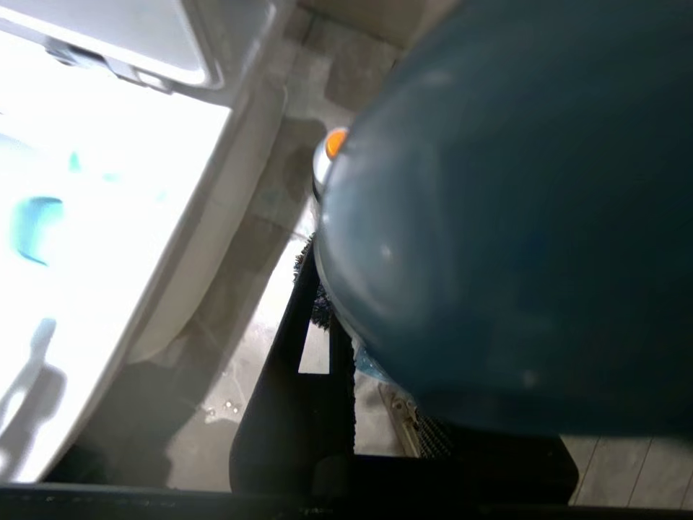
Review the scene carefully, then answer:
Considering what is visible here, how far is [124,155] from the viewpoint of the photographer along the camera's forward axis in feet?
1.15

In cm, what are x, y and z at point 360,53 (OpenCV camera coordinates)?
(2.4, -35.6, 79.8)

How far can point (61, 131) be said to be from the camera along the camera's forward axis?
34.9cm

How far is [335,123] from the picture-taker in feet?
2.58

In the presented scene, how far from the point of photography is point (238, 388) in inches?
29.48

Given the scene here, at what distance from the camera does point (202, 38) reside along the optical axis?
0.28 m

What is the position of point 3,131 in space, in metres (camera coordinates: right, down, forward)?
(-0.316, -0.119, 0.418)

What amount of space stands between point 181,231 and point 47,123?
130mm

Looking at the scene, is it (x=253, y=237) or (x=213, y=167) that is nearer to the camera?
(x=213, y=167)

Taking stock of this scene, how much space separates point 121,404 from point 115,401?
1.1 centimetres

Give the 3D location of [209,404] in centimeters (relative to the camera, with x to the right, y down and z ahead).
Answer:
(-22.0, 23.3, 74.3)

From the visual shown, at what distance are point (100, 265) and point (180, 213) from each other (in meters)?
0.07

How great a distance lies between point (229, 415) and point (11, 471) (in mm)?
422

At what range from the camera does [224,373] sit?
748mm

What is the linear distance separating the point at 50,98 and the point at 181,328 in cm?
45.6

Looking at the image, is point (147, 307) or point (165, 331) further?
point (165, 331)

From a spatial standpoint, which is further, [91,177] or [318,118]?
[318,118]

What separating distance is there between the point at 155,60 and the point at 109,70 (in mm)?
61

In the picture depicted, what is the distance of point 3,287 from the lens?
51.1 centimetres

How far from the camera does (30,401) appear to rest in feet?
1.12

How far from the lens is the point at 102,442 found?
0.73 metres
